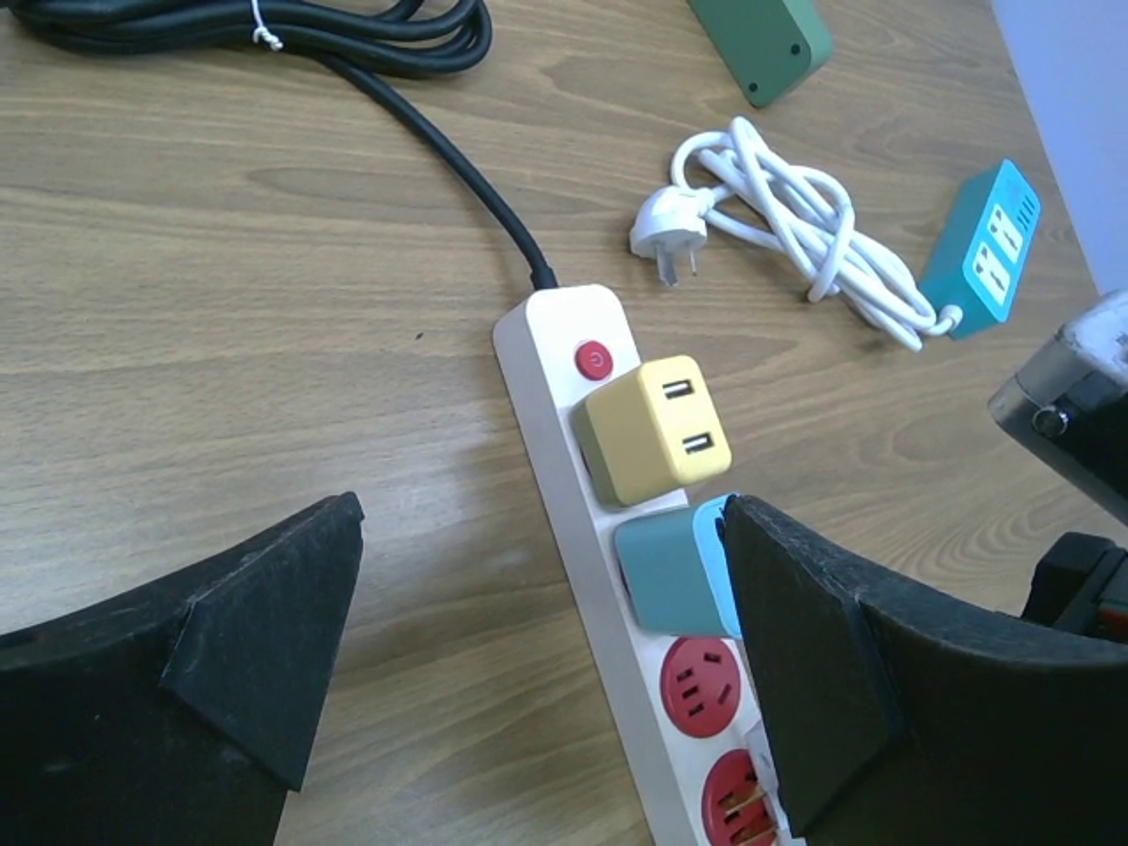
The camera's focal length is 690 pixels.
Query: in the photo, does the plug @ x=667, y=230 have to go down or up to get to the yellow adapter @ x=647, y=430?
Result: Down.
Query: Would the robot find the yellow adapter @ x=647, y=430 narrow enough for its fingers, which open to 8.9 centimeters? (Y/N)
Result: Y.
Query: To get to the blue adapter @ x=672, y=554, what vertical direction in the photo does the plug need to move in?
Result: Down.
